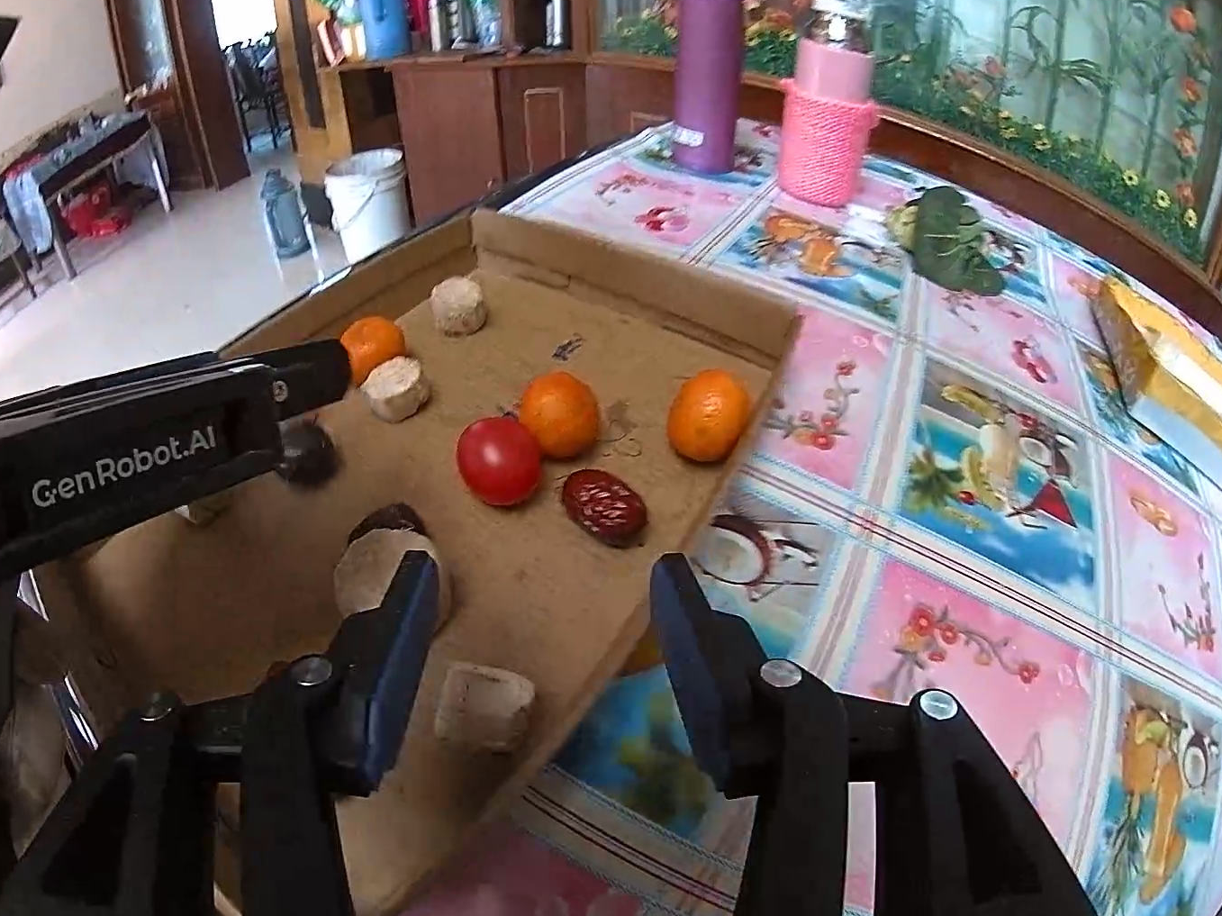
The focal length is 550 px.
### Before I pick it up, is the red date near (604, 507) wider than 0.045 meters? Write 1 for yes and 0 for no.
0

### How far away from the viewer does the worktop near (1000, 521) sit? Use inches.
7.1 inches.

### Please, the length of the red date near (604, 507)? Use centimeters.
3.2 centimeters.

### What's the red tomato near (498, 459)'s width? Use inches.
1.2 inches.

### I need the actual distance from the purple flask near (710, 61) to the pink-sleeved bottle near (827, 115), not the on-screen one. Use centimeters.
11.4 centimeters.

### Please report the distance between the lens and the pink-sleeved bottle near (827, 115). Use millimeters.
356 millimeters.

